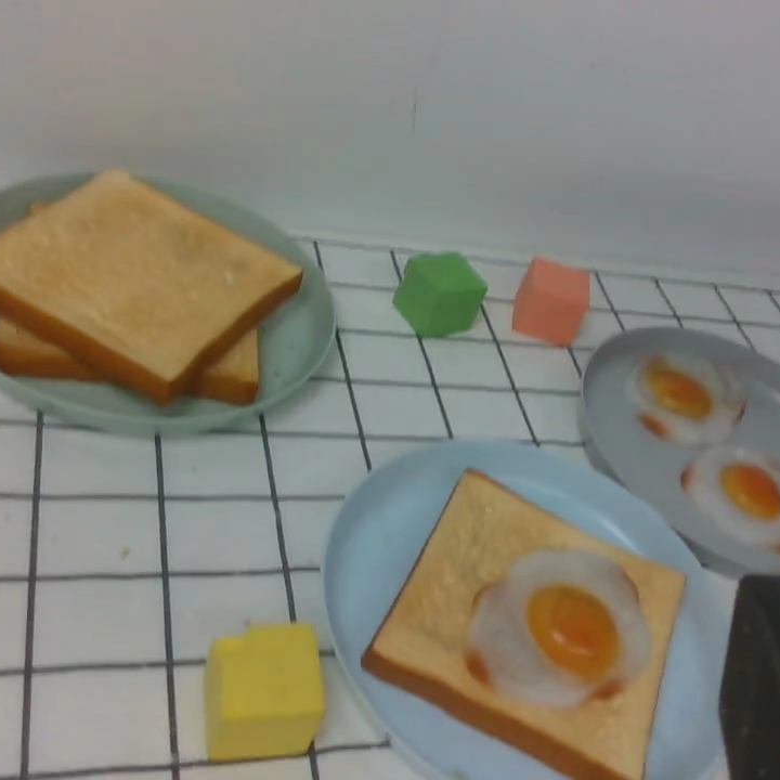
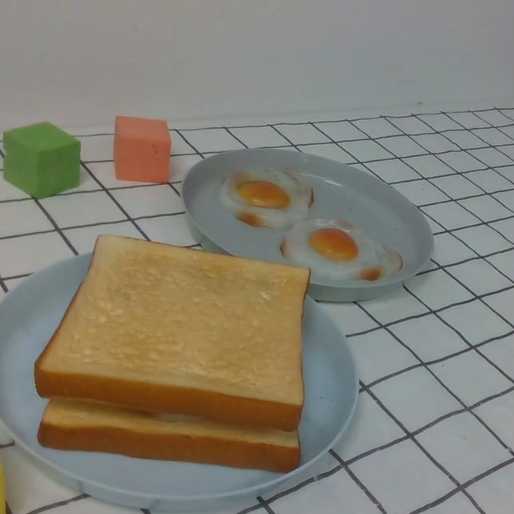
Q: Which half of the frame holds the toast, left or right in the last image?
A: left
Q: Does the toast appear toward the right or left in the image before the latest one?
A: right
